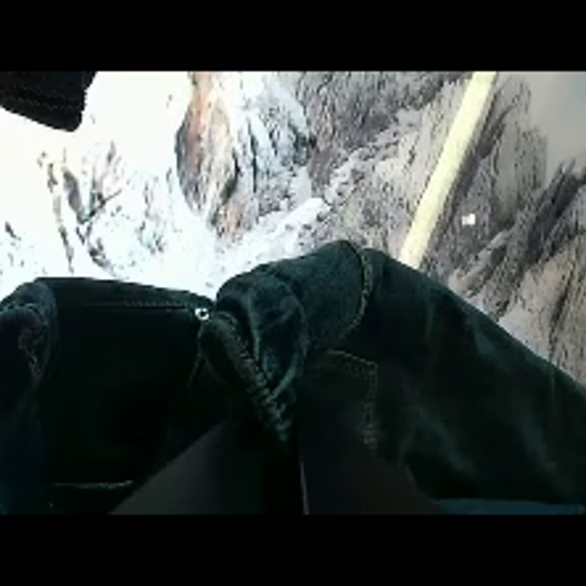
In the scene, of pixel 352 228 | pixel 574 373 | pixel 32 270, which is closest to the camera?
pixel 32 270

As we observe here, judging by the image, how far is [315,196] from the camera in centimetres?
41.3

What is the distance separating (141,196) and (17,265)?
74mm

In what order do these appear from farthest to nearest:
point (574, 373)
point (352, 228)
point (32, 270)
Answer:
point (574, 373), point (352, 228), point (32, 270)

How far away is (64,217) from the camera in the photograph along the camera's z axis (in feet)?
1.038

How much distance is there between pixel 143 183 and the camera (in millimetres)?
339

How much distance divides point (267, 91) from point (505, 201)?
25.7cm

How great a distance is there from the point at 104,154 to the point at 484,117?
0.322m

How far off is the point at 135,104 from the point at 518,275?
37.5 centimetres

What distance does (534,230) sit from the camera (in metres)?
0.573

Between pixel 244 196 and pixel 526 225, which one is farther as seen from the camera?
pixel 526 225

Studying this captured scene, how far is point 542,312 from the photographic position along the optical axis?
592mm

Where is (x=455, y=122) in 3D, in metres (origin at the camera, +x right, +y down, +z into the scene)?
(0.125, -0.131, 0.493)

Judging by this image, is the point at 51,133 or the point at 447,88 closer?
the point at 51,133

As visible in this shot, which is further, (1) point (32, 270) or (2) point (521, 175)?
(2) point (521, 175)

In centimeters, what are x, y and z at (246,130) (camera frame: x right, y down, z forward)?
(-2.7, -9.6, 37.5)

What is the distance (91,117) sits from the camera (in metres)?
0.319

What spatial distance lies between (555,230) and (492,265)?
9.6 centimetres

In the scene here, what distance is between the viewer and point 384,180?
1.478ft

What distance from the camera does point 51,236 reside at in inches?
12.34

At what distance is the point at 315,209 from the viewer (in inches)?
16.28

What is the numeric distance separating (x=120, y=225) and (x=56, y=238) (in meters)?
0.034

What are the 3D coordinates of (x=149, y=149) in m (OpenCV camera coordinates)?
(-0.077, -0.077, 0.339)
